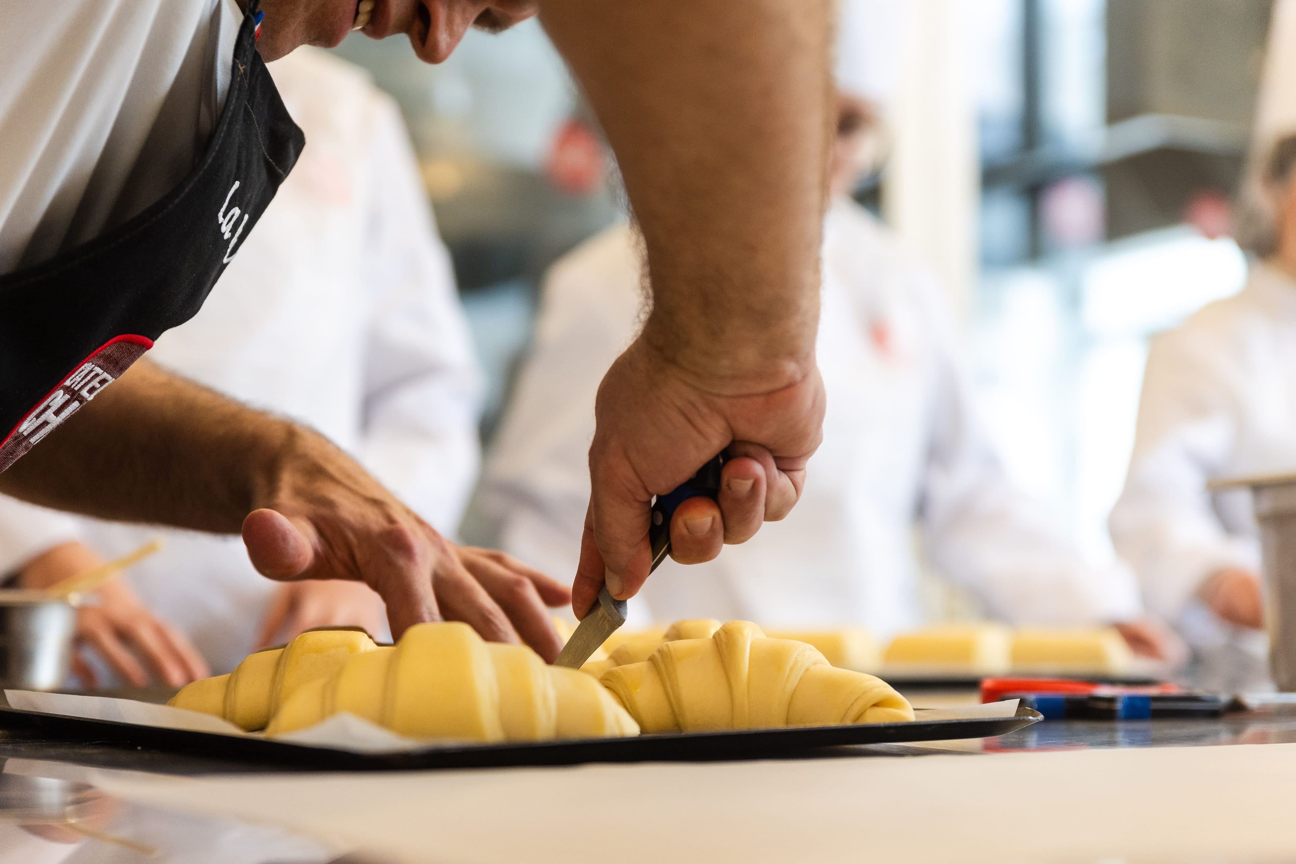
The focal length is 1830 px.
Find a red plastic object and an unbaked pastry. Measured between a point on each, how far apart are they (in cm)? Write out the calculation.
Red plastic object: at (1056, 685), depth ≈ 103.4 cm
Unbaked pastry: at (458, 692), depth ≈ 70.1 cm
Offset in the image plane ≈ 30.7 cm
Depth offset = 103.4 - 70.1 = 33.3 cm
Total distance = √(offset in the image plane² + depth offset²) = √(30.7² + 33.3²) = 45.3 cm
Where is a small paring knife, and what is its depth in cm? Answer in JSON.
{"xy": [660, 548], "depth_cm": 84.0}
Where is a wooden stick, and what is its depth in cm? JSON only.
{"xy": [101, 571], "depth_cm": 112.4}
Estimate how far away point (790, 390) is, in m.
0.777
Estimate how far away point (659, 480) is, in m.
0.798
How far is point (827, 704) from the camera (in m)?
0.772
